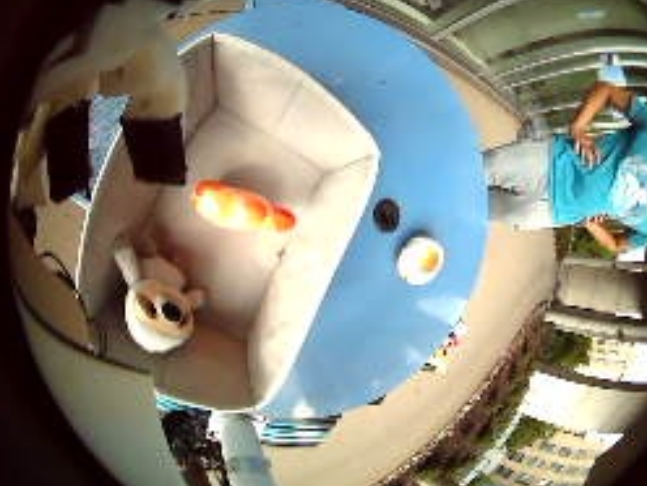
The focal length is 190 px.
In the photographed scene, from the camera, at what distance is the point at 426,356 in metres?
0.541

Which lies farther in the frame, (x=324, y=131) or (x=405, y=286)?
(x=405, y=286)

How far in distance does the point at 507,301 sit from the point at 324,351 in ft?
12.524

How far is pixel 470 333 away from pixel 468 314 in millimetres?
396

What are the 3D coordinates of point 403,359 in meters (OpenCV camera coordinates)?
(0.210, 0.342, 0.496)

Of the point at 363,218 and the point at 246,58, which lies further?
the point at 363,218

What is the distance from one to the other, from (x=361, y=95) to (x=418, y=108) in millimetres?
177

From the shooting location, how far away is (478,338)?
84.23 inches

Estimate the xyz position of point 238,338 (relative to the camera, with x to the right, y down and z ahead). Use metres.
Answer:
(-0.146, 0.162, 0.312)

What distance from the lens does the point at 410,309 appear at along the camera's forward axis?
470mm

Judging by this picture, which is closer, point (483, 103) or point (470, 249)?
point (470, 249)

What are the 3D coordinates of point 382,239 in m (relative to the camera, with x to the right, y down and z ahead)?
(0.123, -0.006, 0.401)

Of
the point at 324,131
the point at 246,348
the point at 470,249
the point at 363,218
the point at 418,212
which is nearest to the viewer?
the point at 324,131

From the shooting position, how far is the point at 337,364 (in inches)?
16.21

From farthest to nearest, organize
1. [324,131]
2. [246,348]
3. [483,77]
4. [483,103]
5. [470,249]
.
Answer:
[483,103] → [483,77] → [470,249] → [246,348] → [324,131]

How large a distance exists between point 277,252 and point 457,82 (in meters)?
2.418

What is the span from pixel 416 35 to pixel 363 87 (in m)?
1.656

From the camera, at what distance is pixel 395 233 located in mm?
411

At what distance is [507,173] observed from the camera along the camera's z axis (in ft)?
1.664

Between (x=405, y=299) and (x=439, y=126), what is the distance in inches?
18.81

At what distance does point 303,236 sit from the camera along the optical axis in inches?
11.09

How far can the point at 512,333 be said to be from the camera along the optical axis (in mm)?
2980

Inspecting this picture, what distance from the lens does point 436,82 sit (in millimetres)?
389
